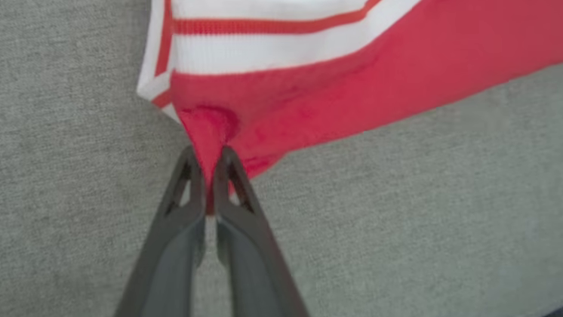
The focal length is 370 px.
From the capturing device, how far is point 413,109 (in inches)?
6.98

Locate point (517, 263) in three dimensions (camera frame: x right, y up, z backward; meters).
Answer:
(0.114, -0.051, -0.202)

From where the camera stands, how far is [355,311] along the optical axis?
0.558 feet

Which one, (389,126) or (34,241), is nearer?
(34,241)

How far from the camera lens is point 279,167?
0.528 ft

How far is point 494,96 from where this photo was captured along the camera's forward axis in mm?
202

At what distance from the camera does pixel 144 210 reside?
141 millimetres

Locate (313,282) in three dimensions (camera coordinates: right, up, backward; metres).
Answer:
(0.013, -0.052, -0.163)

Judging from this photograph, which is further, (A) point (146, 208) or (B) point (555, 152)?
(B) point (555, 152)

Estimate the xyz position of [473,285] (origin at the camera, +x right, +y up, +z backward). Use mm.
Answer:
(89, -59, -193)

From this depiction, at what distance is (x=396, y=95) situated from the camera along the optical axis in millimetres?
169

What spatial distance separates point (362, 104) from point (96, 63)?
11.1cm

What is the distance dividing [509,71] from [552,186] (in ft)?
0.22

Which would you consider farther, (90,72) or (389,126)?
(389,126)

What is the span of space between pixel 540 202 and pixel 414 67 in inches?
4.06

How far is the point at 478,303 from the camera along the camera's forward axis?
194mm

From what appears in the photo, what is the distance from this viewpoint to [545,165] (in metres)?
0.21

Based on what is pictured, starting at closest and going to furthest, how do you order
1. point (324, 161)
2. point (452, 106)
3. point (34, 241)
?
point (34, 241) < point (324, 161) < point (452, 106)

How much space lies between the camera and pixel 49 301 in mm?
128

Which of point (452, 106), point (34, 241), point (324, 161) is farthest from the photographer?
point (452, 106)

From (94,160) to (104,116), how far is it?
18 millimetres

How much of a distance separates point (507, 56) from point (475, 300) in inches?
4.58

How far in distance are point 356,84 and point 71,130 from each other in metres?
0.12
